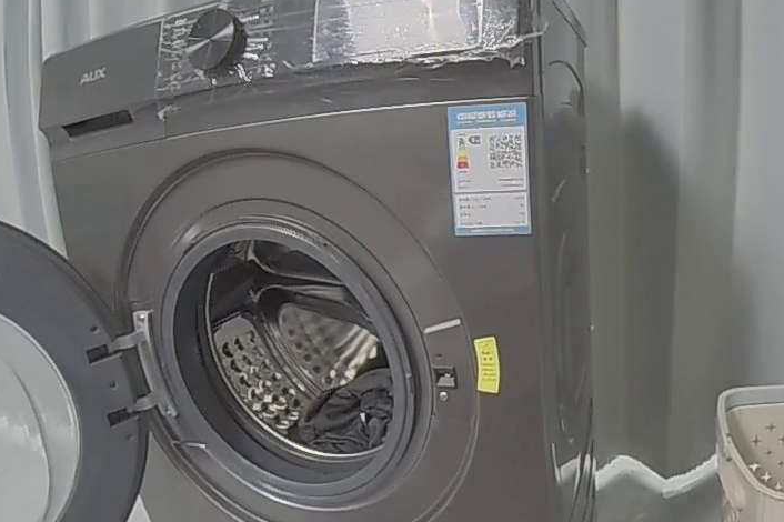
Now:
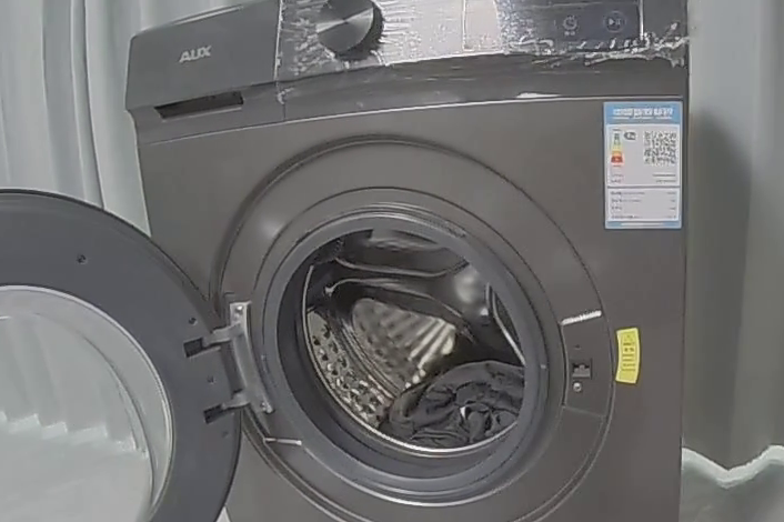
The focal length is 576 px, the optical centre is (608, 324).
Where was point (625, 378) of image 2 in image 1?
[487, 387]
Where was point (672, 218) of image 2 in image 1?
[521, 223]
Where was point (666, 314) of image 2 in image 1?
[527, 322]
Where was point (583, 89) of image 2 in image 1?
[428, 94]
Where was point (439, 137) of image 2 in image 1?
[299, 148]
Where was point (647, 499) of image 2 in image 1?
[527, 509]
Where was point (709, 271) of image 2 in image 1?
[633, 277]
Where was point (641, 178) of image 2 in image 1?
[487, 182]
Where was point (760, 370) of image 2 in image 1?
[696, 376]
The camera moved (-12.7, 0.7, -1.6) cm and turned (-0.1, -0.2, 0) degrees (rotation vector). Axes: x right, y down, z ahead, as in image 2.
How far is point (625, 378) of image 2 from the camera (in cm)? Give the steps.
In image 1: (487, 387)
Lens distortion: small
Without the rotation = (487, 387) rotated by (0.1, 0.2, 0) degrees = (489, 386)
Parallax in x = 489 - 625 = -136 px
Pixels from centre = 489 - 608 = -119 px
Depth = (focal length · move right - pixels from centre · move ahead) / parallax = (576 · (-12.7) - (-119) · (-1.6)) / (-136) = (-7315.2 - 190.4) / (-136) = -7505.6 / (-136) = 55.2 cm
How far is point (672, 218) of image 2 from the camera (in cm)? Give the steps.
In image 1: (521, 223)
Lens distortion: small
Without the rotation = (521, 223) rotated by (0.1, 0.2, 0) degrees = (523, 222)
Parallax in x = 523 - 672 = -149 px
Pixels from centre = 523 - 608 = -85 px
Depth = (focal length · move right - pixels from centre · move ahead) / parallax = (576 · (-12.7) - (-85) · (-1.6)) / (-149) = (-7315.2 - 136) / (-149) = -7451.2 / (-149) = 50.0 cm
